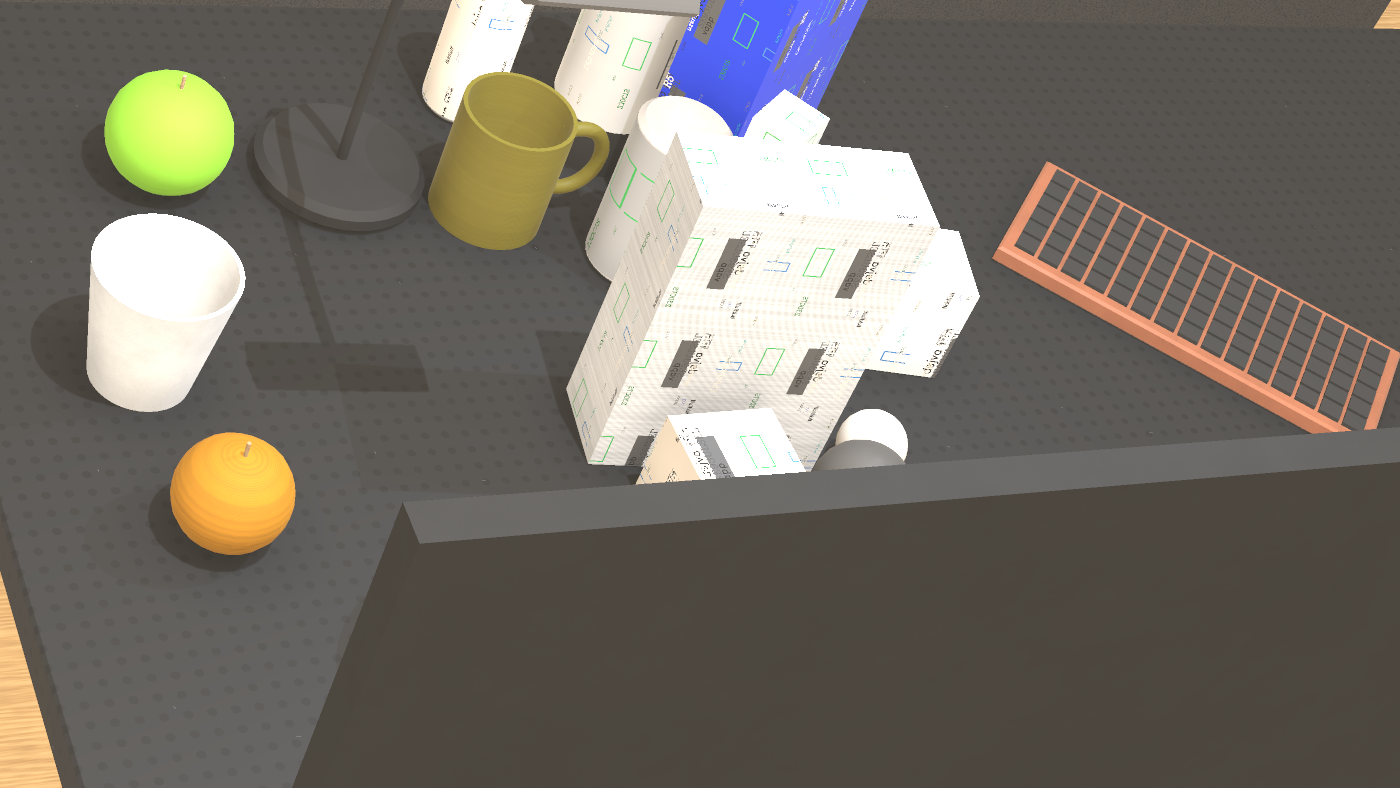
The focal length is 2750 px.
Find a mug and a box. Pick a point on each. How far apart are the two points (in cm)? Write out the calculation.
Mug: pixel (500, 174), depth ~ 177.1 cm
Box: pixel (750, 290), depth ~ 162.2 cm
Gap across the image ~ 17.7 cm
Depth gap = 177.1 - 162.2 = 14.9 cm
Total distance = sqrt(gap across the image**2 + depth gap**2) = sqrt(17.7**2 + 14.9**2) = 23.1 cm
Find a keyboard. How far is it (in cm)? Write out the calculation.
Location: (1197, 306)
Opposite edges: (1019, 210), (1382, 407)
Size in the image = sqrt((1382 - 1019)**2 + (407 - 210)**2) = 413 px
True size ~ 30.0 cm
Distance = focal length * true size / size in the image = 2750 * 30.0 / 413 = 199.8 cm
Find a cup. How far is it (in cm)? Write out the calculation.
Location: (159, 283)
Opposite edges: (162, 409), (170, 215)
Size in the image = sqrt((170 - 162)**2 + (409 - 215)**2) = 194 px
True size ~ 11.3 cm
Distance = focal length * true size / size in the image = 2750 * 11.3 / 194 = 160.2 cm
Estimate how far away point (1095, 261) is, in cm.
200.3
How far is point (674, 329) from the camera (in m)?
1.631
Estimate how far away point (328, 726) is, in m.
1.077
